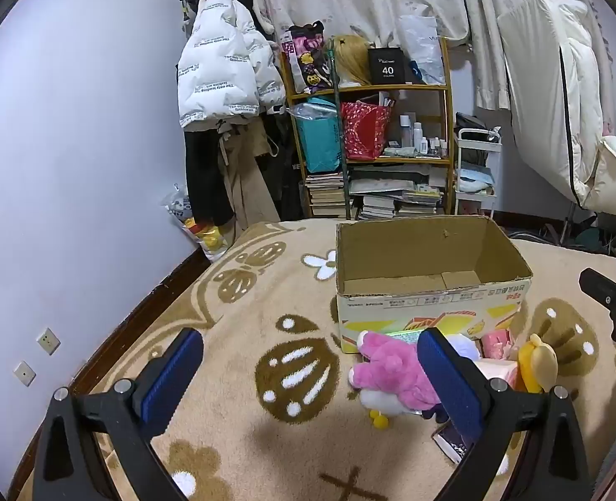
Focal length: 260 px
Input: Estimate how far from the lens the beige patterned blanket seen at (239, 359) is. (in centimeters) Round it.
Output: It's 33 centimeters away.
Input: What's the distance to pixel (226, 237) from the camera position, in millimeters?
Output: Estimated at 1219 millimeters.
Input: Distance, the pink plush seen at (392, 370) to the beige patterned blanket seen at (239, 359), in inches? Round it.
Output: It's about 8 inches.
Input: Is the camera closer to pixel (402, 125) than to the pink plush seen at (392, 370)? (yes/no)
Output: no
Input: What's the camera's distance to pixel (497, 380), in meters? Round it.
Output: It's about 0.06 meters away.
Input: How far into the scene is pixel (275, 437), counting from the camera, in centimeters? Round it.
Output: About 23 centimeters from the camera.
